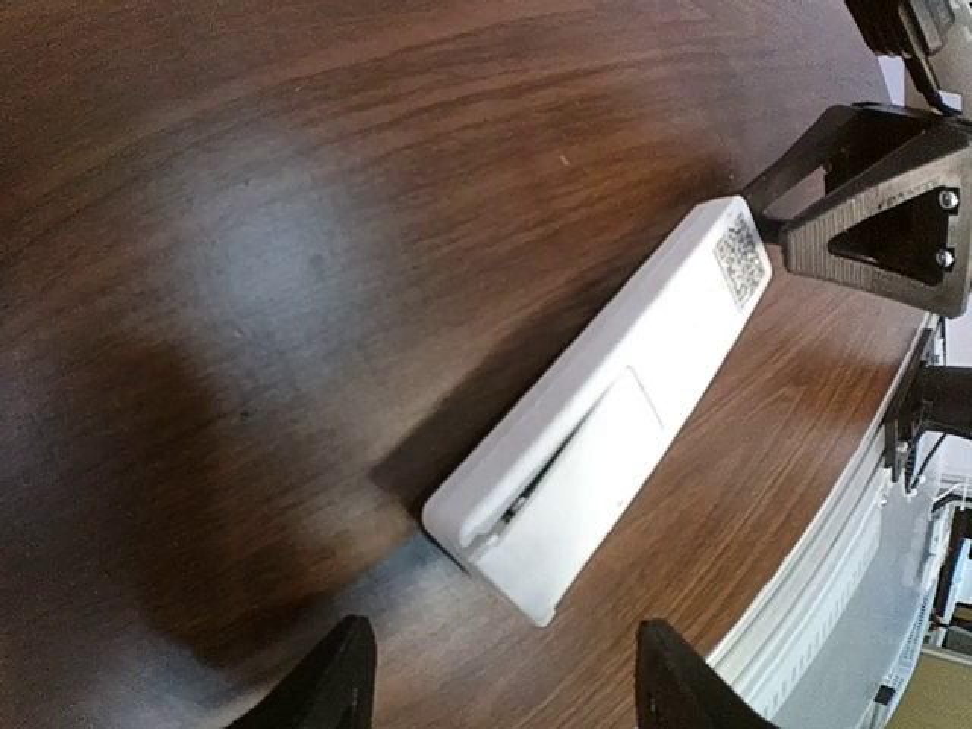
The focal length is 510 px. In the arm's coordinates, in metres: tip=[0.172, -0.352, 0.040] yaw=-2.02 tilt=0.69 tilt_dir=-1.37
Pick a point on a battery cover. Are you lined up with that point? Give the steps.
Battery cover: pixel (600, 456)
Going straight down, the gripper lands at: (428, 585)
Error right in the picture ≈ 0.034 m
Error up in the picture ≈ 0.034 m
Picture right, in the arm's axes = (cos(yaw), sin(yaw)) = (cos(-2.02), sin(-2.02)) = (-0.434, -0.901)
Picture up, in the arm's axes = (-sin(yaw), cos(yaw)) = (0.901, -0.434)
Move = error right × picture right + error up × picture up = 0.034 × (-0.434, -0.901) + 0.034 × (0.901, -0.434) = (0.016, -0.045) m
Goal = tip + move = (0.172, -0.352) + (0.016, -0.045) = (0.188, -0.397) m
Length of the move = √(0.016² + (-0.045)²) = 0.048 m
Lined up (within 0.02 m)? 0.048 ≥ 0.02, so no
